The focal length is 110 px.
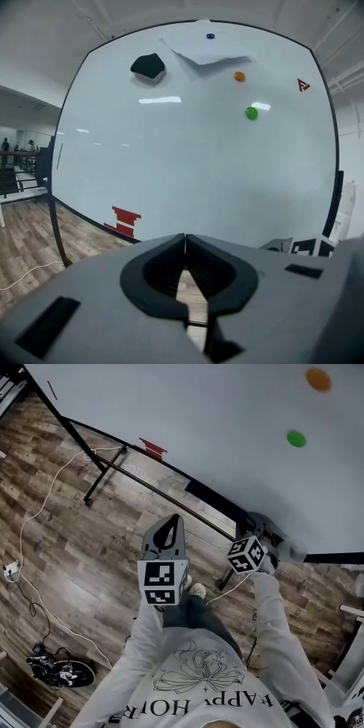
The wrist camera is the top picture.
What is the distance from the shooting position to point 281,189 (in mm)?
226

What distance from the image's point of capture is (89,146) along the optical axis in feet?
1.07

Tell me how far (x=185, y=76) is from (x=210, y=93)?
9.5 cm

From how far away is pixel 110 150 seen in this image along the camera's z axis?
0.31 meters

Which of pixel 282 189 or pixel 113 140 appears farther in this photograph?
pixel 113 140

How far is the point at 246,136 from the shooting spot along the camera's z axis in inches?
9.21

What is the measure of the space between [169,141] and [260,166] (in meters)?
0.23

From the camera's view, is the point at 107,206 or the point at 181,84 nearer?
the point at 181,84

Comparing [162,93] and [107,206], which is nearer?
[162,93]

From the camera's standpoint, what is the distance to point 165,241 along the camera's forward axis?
8.8 cm

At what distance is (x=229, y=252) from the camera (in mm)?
69

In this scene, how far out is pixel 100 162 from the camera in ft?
1.04

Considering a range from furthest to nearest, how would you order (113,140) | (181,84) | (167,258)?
(113,140)
(181,84)
(167,258)

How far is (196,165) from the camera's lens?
0.861ft

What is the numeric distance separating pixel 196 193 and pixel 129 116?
0.29 m

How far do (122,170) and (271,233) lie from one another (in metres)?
0.45

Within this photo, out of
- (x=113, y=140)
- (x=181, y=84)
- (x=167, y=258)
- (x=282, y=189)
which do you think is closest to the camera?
(x=167, y=258)

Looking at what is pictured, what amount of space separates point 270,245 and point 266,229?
46 millimetres

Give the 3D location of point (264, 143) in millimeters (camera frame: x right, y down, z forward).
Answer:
(198, -93, 227)

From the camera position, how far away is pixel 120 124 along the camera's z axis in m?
0.29

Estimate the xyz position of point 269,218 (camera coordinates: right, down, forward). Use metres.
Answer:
(0.222, 0.095, 0.237)

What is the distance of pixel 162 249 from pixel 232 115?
300 mm

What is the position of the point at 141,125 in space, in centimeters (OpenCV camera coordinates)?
(-11.2, -15.6, 28.1)
